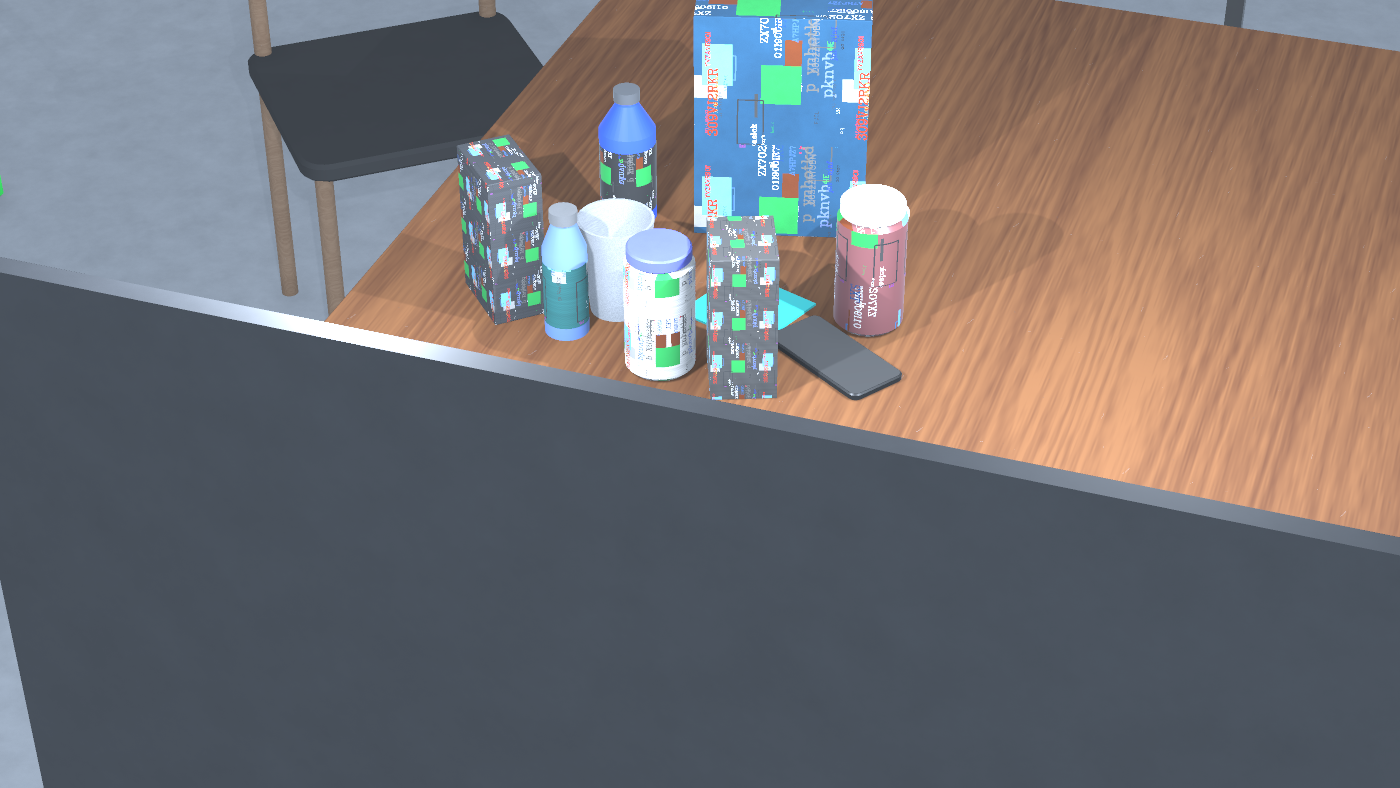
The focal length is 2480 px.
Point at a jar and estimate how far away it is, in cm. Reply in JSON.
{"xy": [870, 260], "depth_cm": 258.7}
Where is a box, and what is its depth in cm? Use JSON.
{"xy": [742, 307], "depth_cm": 248.8}
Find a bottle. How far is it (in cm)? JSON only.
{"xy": [565, 275], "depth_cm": 259.5}
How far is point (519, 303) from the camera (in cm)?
266.4
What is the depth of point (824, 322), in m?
2.66
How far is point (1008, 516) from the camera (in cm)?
175.8
